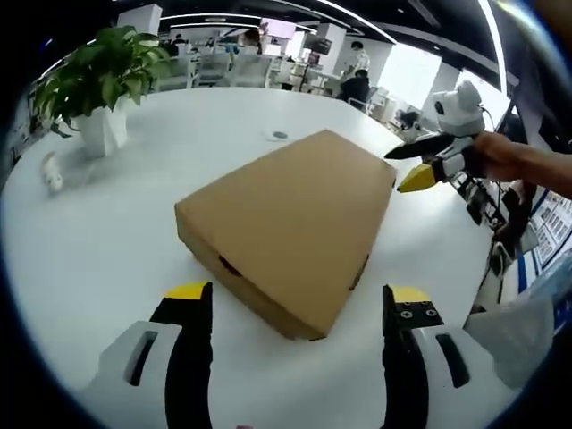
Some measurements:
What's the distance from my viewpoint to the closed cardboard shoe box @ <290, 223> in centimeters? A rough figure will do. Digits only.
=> 16
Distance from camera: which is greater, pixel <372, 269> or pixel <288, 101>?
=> pixel <288, 101>
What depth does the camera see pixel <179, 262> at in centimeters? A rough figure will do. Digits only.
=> 19
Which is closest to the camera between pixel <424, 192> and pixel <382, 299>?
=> pixel <382, 299>
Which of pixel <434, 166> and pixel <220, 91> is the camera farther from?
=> pixel <220, 91>
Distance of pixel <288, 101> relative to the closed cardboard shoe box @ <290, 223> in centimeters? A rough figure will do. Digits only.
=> 74
